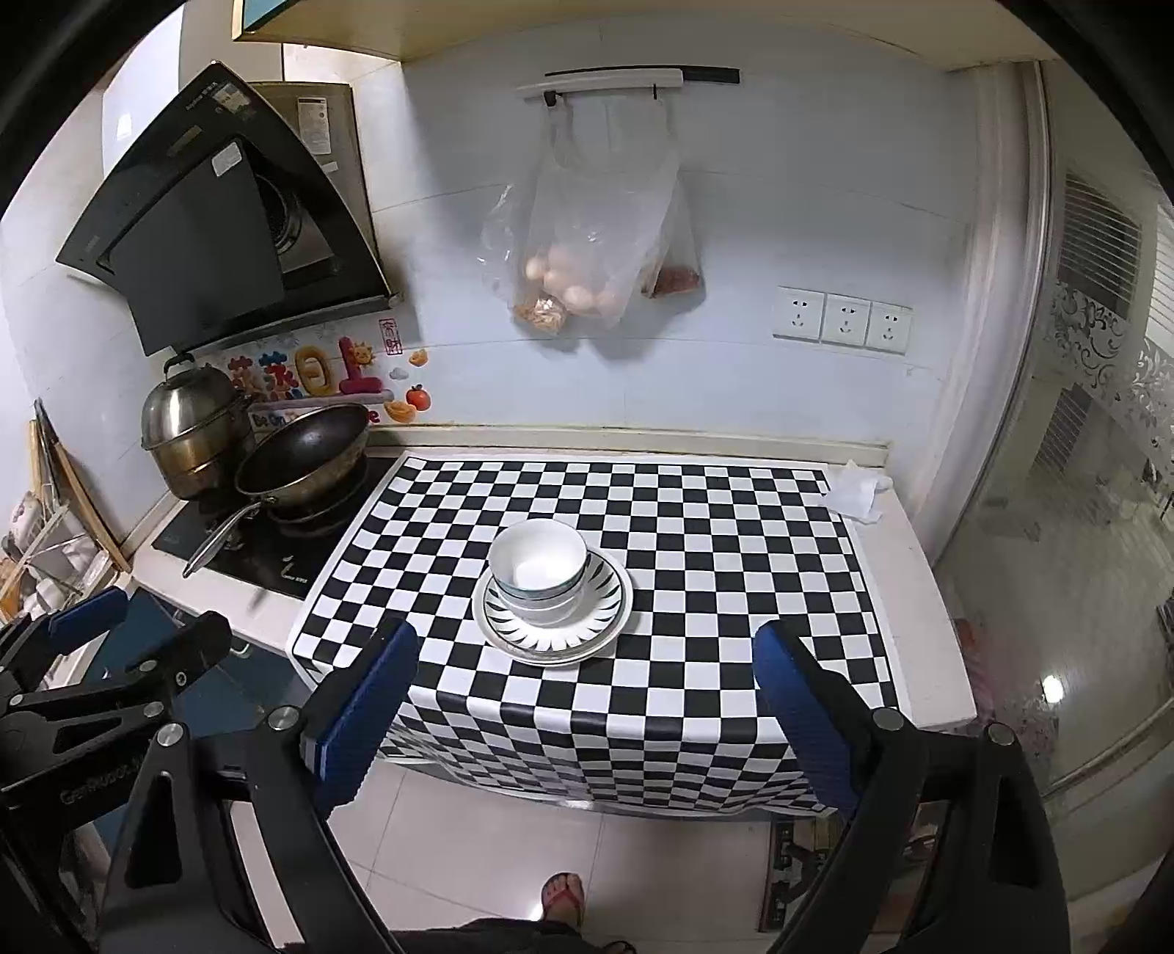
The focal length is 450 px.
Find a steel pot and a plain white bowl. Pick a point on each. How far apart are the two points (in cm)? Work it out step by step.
Steel pot: pixel (197, 435), depth ≈ 70.5 cm
Plain white bowl: pixel (536, 558), depth ≈ 56.1 cm
Gap across the image ≈ 80.3 cm
Depth gap = 70.5 - 56.1 = 14.4 cm
Straight-line distance = sqrt(gap across the image^2 + depth gap^2) = sqrt(80.3^2 + 14.4^2) = 81.6 cm
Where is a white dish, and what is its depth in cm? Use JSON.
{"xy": [605, 607], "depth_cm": 56.4}
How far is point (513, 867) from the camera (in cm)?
87.3
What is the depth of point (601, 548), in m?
0.690
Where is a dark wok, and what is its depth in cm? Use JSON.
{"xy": [303, 459], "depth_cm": 84.6}
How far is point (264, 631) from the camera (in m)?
0.585
